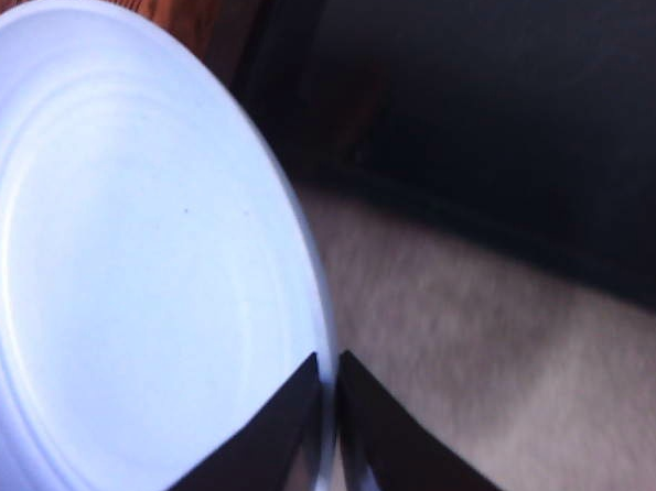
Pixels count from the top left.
pixel (x=514, y=137) distance from viewpoint ... 198 mm
camera distance pixel (x=382, y=28) minus pixel (x=389, y=433) ... 149 mm
depth excess of pixel (x=386, y=99) over pixel (x=130, y=461) ... 49 mm
farther from viewpoint pixel (x=208, y=484) vs pixel (x=499, y=232) ... Pixel (x=499, y=232)
3D dist pixel (x=514, y=137) to pixel (x=389, y=433) ... 152 mm
